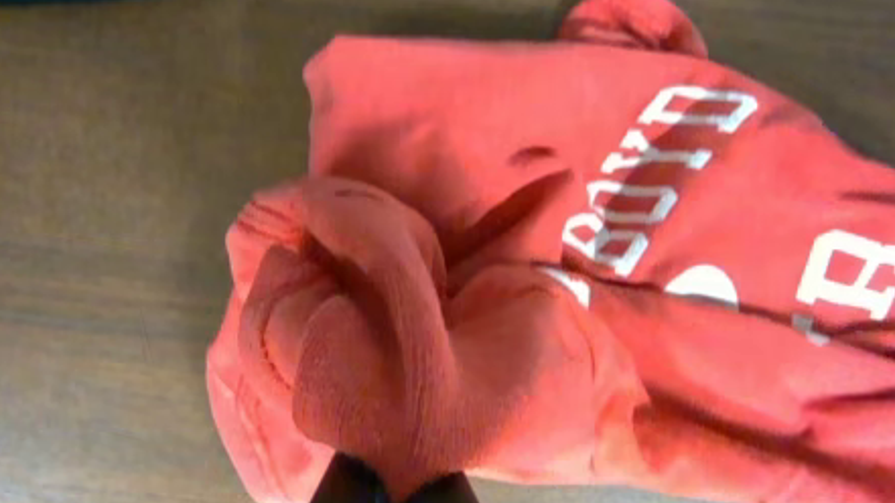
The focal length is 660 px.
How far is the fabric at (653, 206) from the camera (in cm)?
28.7
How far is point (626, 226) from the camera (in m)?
0.280
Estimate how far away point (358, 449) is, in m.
0.080
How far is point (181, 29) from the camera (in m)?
0.295
